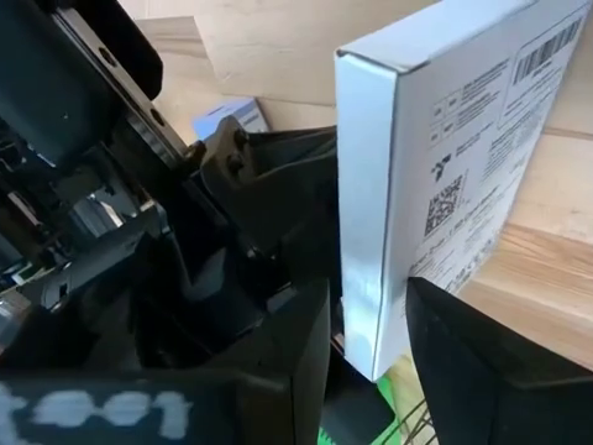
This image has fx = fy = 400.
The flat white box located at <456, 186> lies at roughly 9.9 centimeters from the camera.
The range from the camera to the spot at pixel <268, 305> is 12.7 centimeters.
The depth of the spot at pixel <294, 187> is 12.5 centimeters.
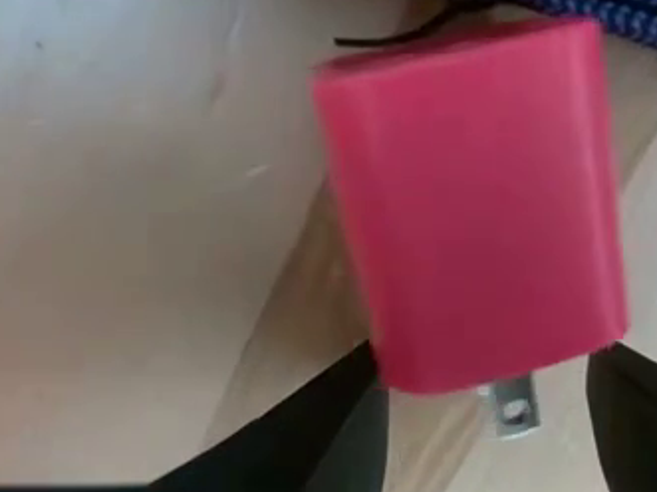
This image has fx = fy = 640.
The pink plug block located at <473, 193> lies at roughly 7.0 centimeters from the camera.
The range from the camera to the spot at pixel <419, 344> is 7.6 centimeters.
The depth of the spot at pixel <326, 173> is 10.2 centimeters.
